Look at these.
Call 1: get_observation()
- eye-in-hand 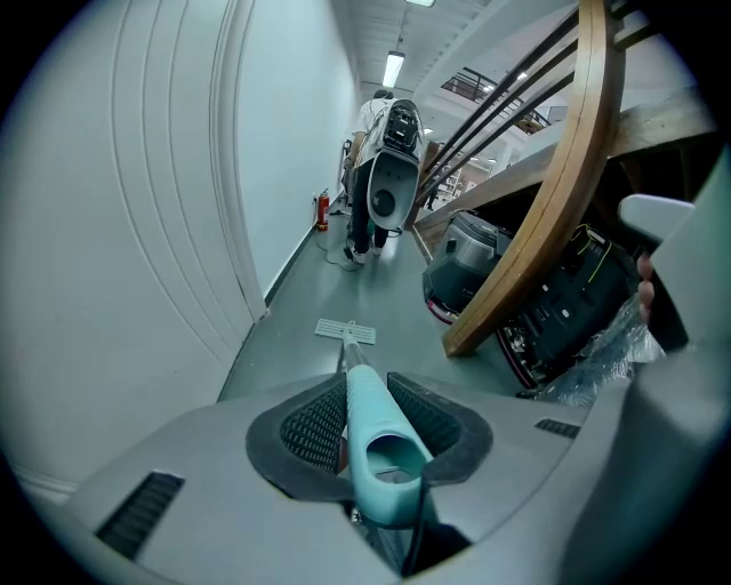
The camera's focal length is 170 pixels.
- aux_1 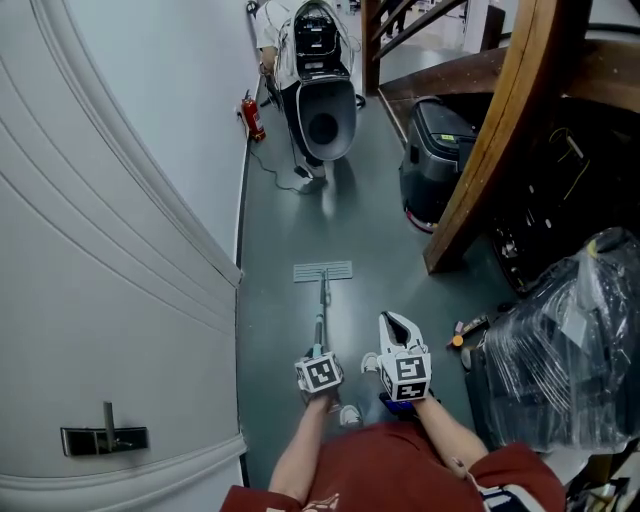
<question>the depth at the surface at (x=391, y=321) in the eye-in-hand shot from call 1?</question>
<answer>135 cm</answer>
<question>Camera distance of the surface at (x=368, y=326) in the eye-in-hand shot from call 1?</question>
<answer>128 cm</answer>
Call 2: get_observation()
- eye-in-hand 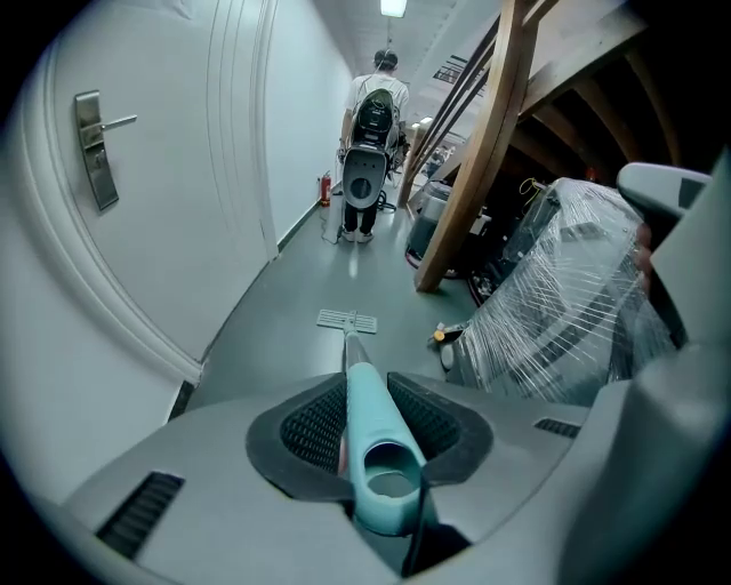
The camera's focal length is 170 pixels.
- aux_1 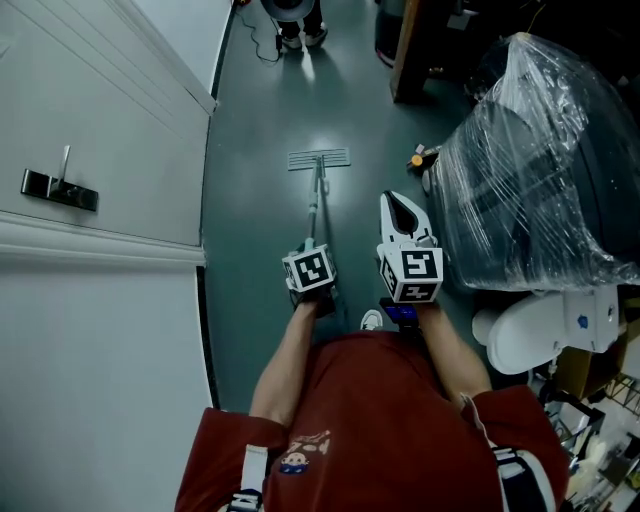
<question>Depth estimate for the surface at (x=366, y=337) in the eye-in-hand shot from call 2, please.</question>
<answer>113 cm</answer>
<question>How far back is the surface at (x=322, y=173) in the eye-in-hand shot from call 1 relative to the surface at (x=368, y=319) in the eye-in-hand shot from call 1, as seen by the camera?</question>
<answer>67 cm</answer>
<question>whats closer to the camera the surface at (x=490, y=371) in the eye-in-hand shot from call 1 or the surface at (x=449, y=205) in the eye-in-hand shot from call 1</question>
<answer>the surface at (x=490, y=371) in the eye-in-hand shot from call 1</answer>
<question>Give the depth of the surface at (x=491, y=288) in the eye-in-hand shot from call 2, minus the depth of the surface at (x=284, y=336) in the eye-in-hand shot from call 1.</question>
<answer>35 cm</answer>
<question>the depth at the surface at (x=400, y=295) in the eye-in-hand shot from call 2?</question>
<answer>146 cm</answer>
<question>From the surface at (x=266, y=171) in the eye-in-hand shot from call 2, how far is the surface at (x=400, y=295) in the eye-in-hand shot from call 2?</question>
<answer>144 cm</answer>
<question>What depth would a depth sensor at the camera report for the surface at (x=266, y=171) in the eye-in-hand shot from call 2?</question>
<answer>102 cm</answer>
